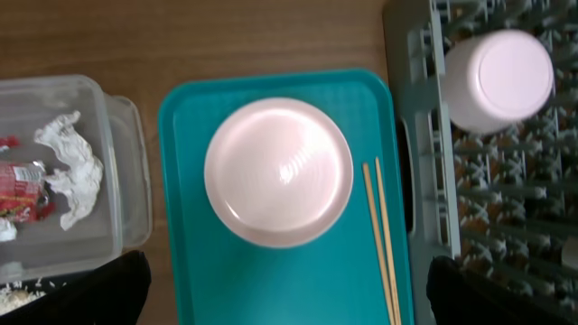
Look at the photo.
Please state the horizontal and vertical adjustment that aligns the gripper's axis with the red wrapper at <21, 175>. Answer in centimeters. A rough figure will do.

You'd move 32 centimeters to the left and 9 centimeters down.

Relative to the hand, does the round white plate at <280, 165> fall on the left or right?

Should be left.

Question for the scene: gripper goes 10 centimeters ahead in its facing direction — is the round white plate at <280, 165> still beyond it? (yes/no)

yes

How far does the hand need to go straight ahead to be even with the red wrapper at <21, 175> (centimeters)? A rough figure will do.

Roughly 23 centimeters.

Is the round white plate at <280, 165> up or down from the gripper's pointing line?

Move down.

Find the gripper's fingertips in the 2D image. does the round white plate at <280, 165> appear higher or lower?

The round white plate at <280, 165> is higher in the 2D image.

